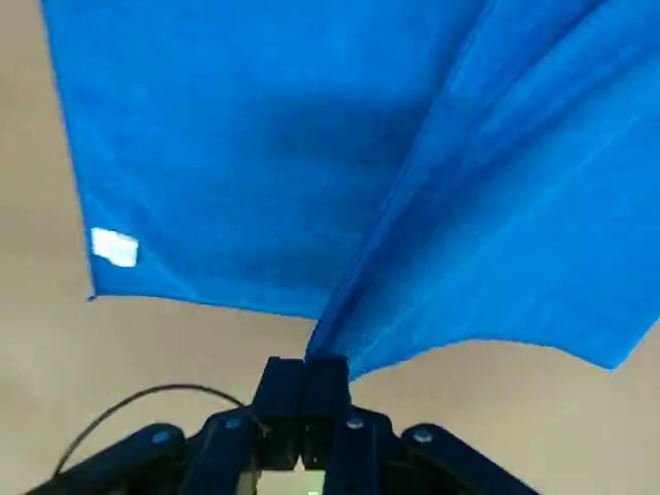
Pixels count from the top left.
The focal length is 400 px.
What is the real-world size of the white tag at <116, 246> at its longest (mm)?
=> Around 34 millimeters, longest side.
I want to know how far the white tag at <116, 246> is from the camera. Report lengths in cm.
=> 29.6 centimeters.
